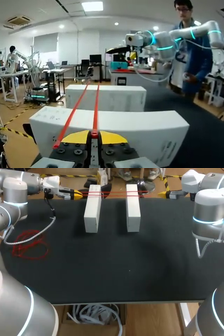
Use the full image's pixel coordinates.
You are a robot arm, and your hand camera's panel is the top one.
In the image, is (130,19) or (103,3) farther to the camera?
(130,19)

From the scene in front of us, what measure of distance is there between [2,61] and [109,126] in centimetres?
494.2

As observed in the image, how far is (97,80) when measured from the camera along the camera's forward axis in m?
5.192

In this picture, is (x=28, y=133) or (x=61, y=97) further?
(x=61, y=97)

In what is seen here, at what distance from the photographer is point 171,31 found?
824 millimetres

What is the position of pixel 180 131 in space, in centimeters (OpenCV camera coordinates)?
(11.9, 7.9, 15.1)

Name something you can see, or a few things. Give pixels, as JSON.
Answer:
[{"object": "tape", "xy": [95, 106]}]

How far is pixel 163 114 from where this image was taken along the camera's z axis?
192mm

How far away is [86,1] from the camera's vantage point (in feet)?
7.793

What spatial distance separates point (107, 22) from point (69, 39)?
2.231 m

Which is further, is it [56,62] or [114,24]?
[56,62]

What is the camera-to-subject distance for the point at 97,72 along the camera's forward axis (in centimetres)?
510.9

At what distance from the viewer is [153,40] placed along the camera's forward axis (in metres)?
0.610

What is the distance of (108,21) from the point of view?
395.3 cm

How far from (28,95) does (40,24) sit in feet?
9.281

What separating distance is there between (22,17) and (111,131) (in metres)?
4.162

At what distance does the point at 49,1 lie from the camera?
195.7 centimetres

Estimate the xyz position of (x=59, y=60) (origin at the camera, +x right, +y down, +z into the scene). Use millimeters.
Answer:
(-2679, -1228, 5227)
